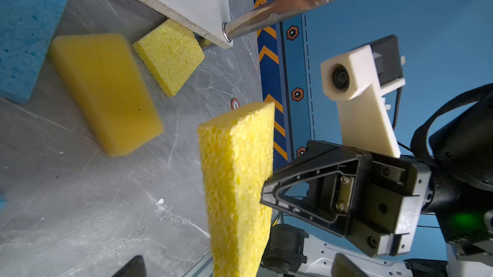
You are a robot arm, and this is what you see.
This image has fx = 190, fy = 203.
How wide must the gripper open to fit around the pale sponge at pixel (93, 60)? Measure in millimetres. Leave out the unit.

73

